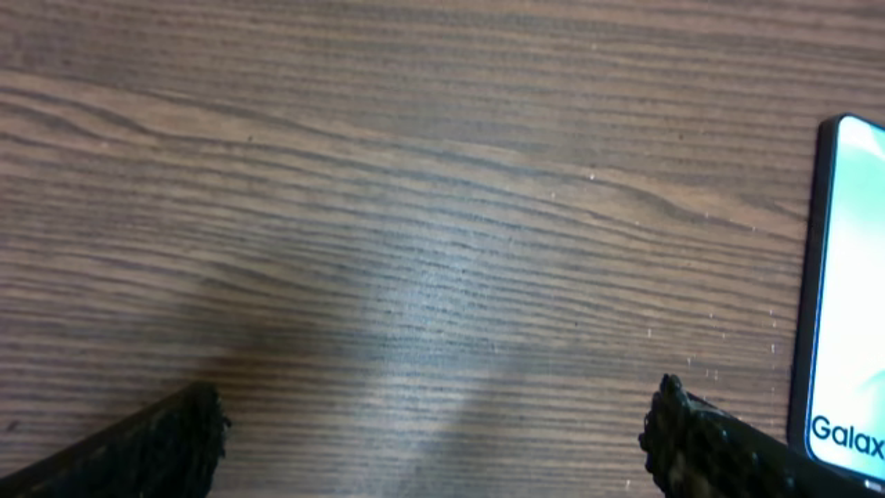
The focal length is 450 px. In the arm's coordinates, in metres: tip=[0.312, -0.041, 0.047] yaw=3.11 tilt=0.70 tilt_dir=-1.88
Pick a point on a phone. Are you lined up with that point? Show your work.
Phone: pixel (837, 399)
Where the gripper would land, going straight down: (401, 385)
Gap right in the picture ≈ 0.175 m
Gap up in the picture ≈ -0.006 m
Picture right, in the arm's axes = (cos(yaw), sin(yaw)) = (cos(3.11), sin(3.11)) = (-1.000, 0.032)
Picture up, in the arm's axes = (-sin(yaw), cos(yaw)) = (-0.032, -1.000)
Move = gap right · picture right + gap up · picture up = 0.175 · (-1.000, 0.032) + (-0.006) · (-0.032, -1.000) = (-0.175, 0.012) m
Target = tip + move = (0.312, -0.041) + (-0.175, 0.012) = (0.137, -0.029) m
Distance to move = √((-0.175)² + 0.012²) = 0.175 m
Lined up (within 0.02 m)? 0.175 ≥ 0.02, so no
